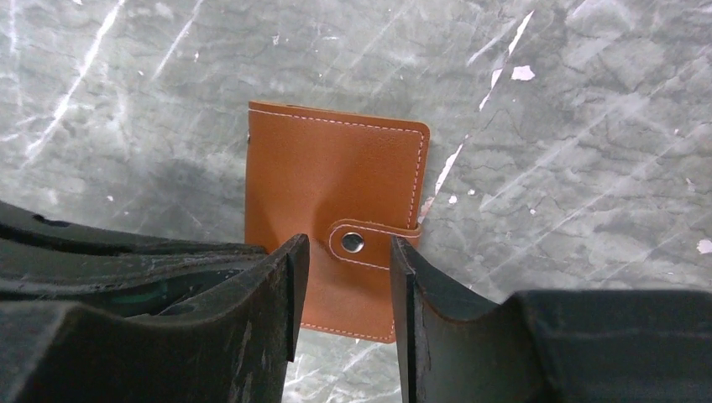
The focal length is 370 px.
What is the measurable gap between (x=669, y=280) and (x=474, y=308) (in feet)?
0.593

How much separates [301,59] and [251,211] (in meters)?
0.073

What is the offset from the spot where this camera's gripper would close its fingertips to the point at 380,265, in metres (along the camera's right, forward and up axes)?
(0.014, 0.015, -0.011)

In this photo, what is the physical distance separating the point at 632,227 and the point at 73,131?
0.891 ft

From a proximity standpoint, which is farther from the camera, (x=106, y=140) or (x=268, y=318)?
(x=106, y=140)

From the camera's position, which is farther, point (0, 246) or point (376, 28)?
point (376, 28)

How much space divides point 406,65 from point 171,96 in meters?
0.110

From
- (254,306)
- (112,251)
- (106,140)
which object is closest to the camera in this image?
(254,306)

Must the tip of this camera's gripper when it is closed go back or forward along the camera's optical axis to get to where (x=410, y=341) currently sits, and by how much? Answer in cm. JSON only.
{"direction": "back", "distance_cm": 6.4}

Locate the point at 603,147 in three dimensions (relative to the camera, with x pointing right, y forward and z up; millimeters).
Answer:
(102, 154, 22)

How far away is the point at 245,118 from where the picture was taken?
16.9cm

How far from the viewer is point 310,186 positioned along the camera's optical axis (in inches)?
6.34

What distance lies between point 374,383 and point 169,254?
0.132m

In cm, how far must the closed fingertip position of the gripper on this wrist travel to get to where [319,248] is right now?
2.4

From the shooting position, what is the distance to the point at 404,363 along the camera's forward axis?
0.101 metres

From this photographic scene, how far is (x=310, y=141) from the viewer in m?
0.156

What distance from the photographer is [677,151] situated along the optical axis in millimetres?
150

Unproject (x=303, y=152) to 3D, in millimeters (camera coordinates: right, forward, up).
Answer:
(-26, 158, 21)

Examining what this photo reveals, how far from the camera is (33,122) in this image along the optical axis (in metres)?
0.183

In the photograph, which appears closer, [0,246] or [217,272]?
[0,246]

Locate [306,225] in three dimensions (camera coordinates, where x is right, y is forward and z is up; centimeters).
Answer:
(-2.6, 16.6, -1.2)

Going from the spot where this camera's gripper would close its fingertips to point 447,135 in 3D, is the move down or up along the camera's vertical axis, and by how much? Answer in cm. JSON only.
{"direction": "up", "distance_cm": 4.7}

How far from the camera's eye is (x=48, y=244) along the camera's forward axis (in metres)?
0.106

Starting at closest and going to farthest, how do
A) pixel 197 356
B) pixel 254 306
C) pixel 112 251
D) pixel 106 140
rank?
1. pixel 197 356
2. pixel 254 306
3. pixel 112 251
4. pixel 106 140

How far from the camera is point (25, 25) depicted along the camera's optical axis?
170 millimetres

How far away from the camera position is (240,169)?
0.578ft
